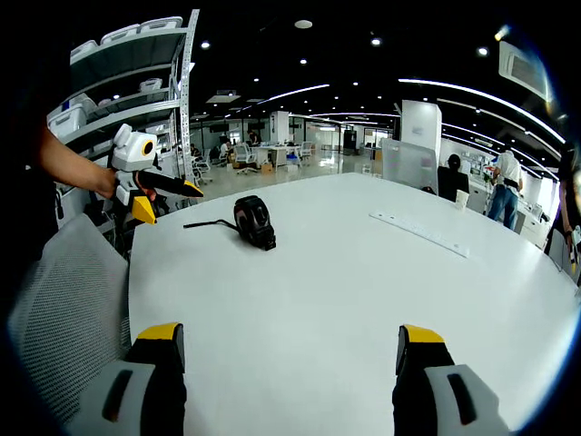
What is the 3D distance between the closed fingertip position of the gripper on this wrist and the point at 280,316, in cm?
9.1

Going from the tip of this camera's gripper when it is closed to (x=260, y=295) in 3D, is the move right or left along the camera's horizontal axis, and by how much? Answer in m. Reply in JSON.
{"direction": "left", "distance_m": 0.045}

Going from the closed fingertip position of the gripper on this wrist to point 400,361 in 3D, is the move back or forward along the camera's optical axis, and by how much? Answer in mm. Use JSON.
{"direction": "back", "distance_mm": 55}

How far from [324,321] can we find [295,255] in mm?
134

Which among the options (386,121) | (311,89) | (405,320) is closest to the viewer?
(405,320)

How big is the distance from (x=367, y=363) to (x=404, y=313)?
0.088 metres

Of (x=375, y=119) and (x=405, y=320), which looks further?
(x=375, y=119)

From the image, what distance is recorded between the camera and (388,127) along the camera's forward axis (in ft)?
14.687

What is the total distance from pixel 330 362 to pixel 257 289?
5.32 inches

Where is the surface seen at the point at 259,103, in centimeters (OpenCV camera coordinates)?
(-99.8, -382.4, 471.1)

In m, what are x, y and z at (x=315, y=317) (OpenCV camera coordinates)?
(0.026, 0.099, 0.205)

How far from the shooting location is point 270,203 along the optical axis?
1.717ft

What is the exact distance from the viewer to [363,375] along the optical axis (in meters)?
0.136

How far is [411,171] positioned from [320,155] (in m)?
4.172

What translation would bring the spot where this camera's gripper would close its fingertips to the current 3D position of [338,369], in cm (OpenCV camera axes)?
(3.9, 6.9, 2.0)

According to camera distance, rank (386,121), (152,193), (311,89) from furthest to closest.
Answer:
1. (386,121)
2. (311,89)
3. (152,193)

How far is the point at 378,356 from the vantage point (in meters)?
0.152

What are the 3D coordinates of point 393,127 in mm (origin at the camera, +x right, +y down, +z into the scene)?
(2847, -2947, 4299)

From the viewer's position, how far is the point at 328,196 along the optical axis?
0.585 m

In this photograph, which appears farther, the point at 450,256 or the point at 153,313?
the point at 450,256

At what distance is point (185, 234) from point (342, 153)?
5.172 m

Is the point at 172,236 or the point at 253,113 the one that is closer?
the point at 172,236

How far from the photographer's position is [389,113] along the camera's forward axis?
4.140 metres

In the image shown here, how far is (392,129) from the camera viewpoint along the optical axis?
4385 mm

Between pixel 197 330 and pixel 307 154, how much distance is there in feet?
16.530

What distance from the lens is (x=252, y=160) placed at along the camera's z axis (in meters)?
4.271

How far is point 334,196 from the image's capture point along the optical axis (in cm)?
58.5
